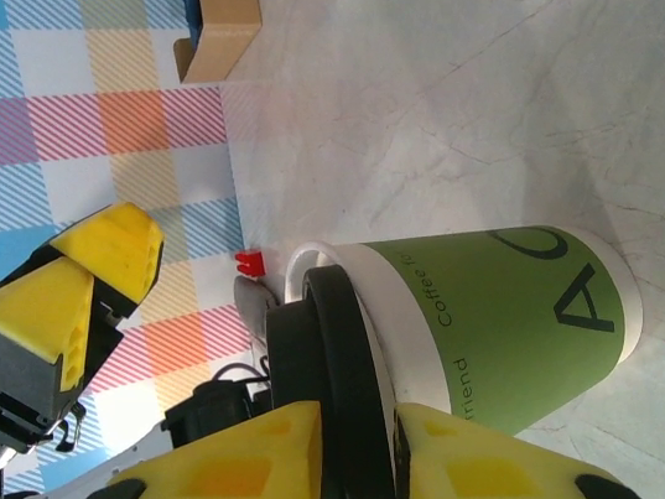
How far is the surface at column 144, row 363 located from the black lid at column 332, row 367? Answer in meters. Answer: Around 0.741 m.
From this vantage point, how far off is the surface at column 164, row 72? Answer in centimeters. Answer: Depth: 73.5 cm.
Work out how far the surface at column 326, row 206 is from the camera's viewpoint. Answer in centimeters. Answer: That's 42.2 cm.
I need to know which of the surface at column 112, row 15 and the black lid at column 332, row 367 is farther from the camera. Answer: The surface at column 112, row 15 sits farther back.
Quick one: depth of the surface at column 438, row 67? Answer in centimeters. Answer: Depth: 24.9 cm.
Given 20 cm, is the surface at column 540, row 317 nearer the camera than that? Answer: Yes
